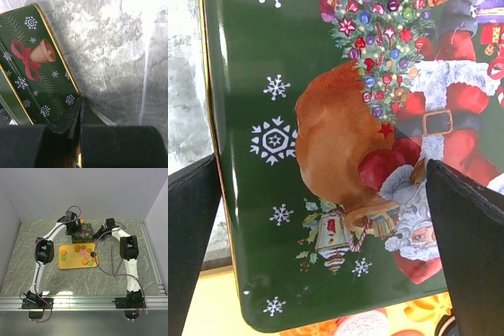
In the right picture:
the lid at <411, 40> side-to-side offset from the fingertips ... 1.3 inches to the right.
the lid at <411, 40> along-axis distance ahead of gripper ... 1.2 inches.
